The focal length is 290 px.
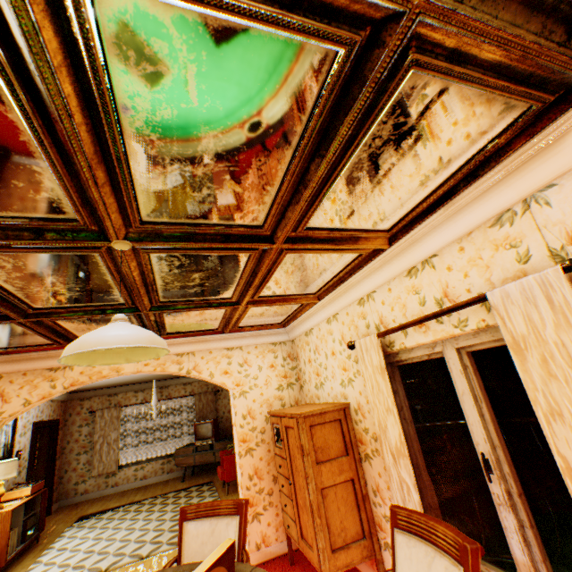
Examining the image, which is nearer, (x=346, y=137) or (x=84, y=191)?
(x=346, y=137)

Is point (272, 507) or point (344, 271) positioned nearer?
point (344, 271)

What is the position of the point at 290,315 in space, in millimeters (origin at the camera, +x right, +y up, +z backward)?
(59, -430, -4230)

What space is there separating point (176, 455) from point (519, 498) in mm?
9782

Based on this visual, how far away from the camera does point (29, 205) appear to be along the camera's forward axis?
53.4 inches

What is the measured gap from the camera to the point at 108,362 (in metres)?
1.64

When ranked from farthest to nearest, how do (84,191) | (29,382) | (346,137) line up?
(29,382), (84,191), (346,137)

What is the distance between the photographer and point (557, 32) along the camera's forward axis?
0.98 meters

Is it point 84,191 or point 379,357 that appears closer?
point 84,191

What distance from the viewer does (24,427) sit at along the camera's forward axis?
22.4ft

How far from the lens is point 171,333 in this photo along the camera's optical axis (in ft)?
13.4

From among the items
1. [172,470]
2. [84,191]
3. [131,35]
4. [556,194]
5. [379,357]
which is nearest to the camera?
[131,35]

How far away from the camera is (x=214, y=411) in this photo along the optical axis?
10.6m

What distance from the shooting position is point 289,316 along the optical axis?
4.27 metres

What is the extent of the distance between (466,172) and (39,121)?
201cm

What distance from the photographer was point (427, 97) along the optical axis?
117 cm

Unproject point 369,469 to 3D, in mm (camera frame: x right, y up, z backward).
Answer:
(919, -2021, -3146)

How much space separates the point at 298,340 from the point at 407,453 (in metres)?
2.64

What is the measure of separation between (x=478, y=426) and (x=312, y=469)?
1804 mm

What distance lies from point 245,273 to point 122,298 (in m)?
1.12

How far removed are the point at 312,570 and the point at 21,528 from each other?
5878 mm

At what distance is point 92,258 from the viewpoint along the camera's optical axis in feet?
6.22

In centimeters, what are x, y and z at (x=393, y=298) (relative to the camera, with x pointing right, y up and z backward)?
(101, -11, -269)
